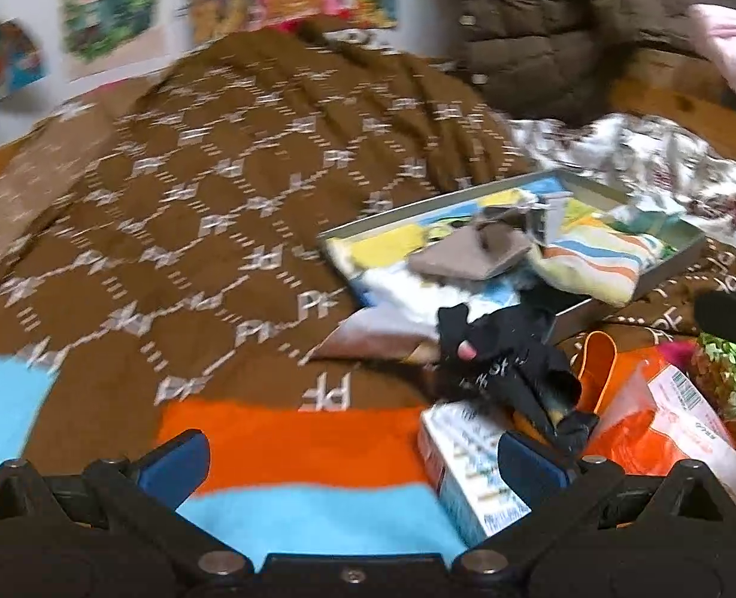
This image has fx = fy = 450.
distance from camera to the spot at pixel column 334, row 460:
248 millimeters
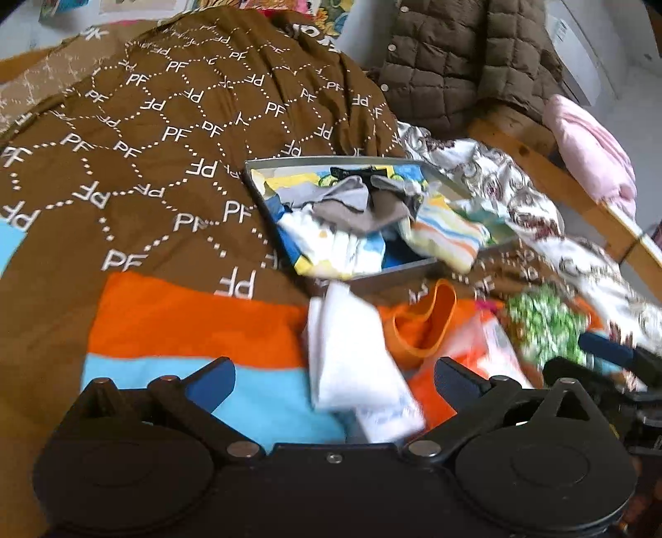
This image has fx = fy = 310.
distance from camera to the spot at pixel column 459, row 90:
641 millimeters
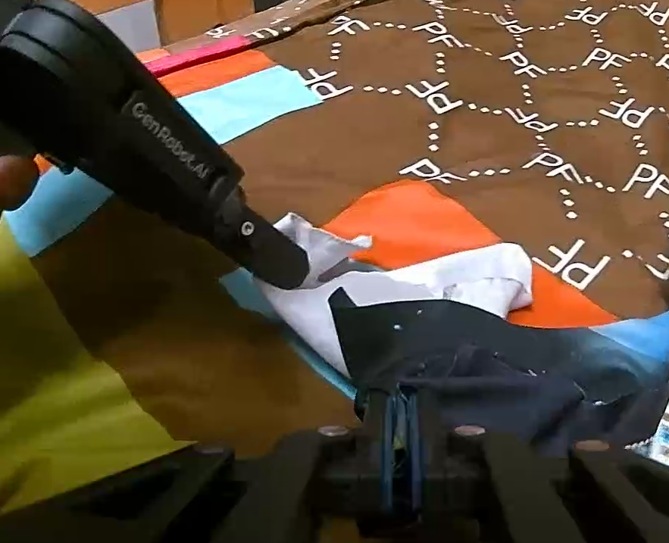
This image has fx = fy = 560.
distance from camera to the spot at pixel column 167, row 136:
158 millimeters
